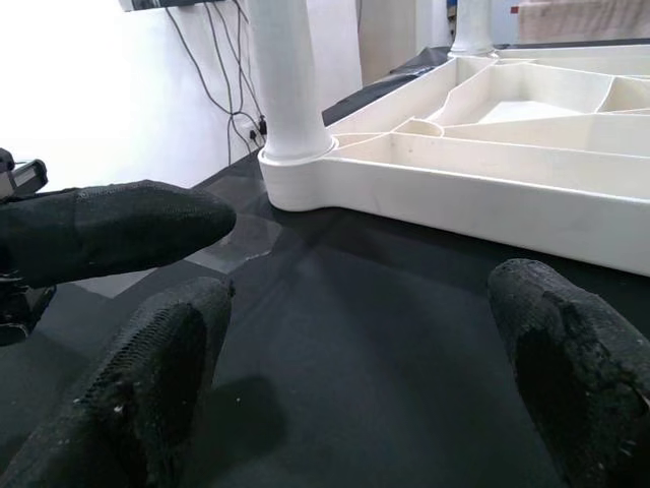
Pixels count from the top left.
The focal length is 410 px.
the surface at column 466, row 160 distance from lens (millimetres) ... 249
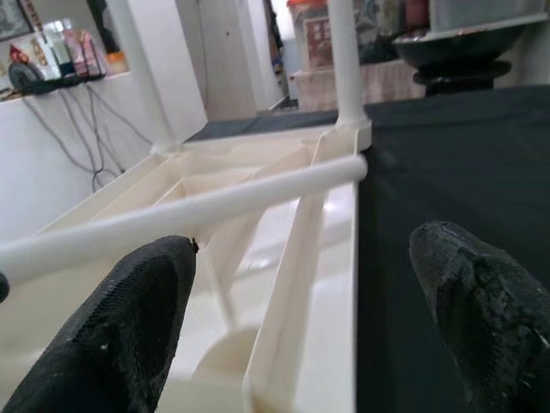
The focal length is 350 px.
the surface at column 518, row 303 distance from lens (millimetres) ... 62
